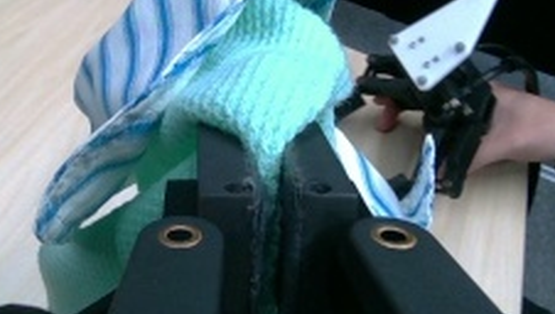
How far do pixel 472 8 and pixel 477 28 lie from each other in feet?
0.054

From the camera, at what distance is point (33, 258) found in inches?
13.91

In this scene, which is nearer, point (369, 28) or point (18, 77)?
point (18, 77)

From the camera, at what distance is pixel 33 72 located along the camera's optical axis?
1.506 ft

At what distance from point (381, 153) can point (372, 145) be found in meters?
0.011

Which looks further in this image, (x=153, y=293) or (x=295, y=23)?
(x=295, y=23)

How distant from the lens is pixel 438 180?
16.38 inches

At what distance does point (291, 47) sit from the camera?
112 millimetres

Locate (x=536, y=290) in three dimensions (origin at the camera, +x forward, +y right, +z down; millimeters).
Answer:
(1242, 547, 283)

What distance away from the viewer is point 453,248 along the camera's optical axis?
0.445 meters

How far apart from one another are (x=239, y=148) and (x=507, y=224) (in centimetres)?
43.5

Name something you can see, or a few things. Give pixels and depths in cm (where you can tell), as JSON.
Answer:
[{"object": "green waffle-weave cloth", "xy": [263, 69], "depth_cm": 10.2}, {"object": "striped cloth", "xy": [202, 8]}]

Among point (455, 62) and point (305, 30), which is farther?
point (455, 62)

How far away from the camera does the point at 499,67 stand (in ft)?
1.288

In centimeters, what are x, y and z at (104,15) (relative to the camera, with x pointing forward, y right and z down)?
(53.0, -18.0, -14.7)

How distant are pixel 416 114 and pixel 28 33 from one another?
0.389 metres

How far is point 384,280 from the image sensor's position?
65 mm

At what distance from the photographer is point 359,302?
73 millimetres
